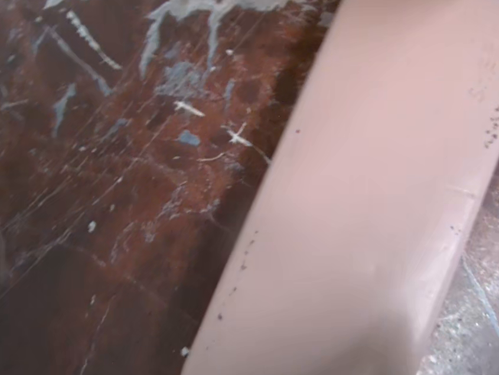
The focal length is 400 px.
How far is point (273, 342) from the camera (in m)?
0.125
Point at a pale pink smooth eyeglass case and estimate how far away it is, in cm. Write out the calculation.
Position in the image: (322, 314)
Edge pixels: (263, 182), (458, 262)
Apparent size = √((458 − 263)² + (262 − 182)²) = 211 px
Physical size ≈ 6.7 cm
Depth = focal length × physical size ÷ apparent size = 400 × 6.7 ÷ 211 = 12.7 cm
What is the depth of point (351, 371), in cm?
12.4
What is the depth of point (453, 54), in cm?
13.5
